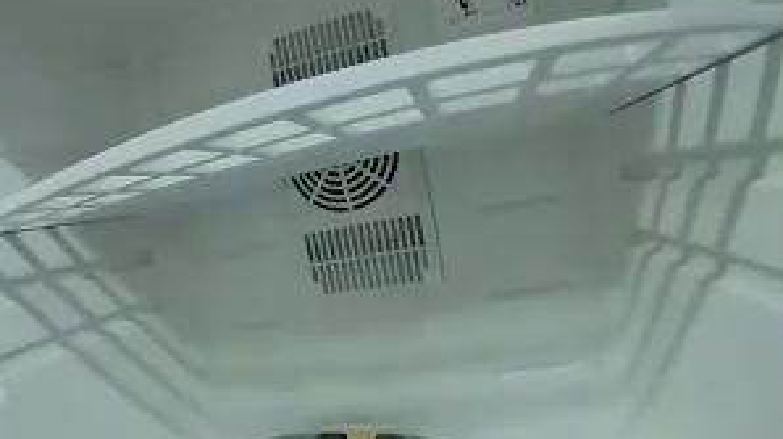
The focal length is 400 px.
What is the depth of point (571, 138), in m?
0.25
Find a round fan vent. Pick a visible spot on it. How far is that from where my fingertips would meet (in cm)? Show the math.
Where the fingertips would meet: pixel (335, 431), depth: about 10.7 cm
Round fan vent: pixel (348, 187), depth: about 28.1 cm
Forward = object depth - fingertip depth = 28.1 - 10.7 = 17.4 cm
Right of the fingertips: about -0.2 cm
Down from the fingertips: about -9.3 cm
Straight-line distance = sqrt(forward^2 + right^2 + down^2) = sqrt(17.4^2 + (-0.2)^2 + (-9.3)^2) = 19.7 cm
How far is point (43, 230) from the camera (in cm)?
22.6
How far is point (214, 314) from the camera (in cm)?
33.8
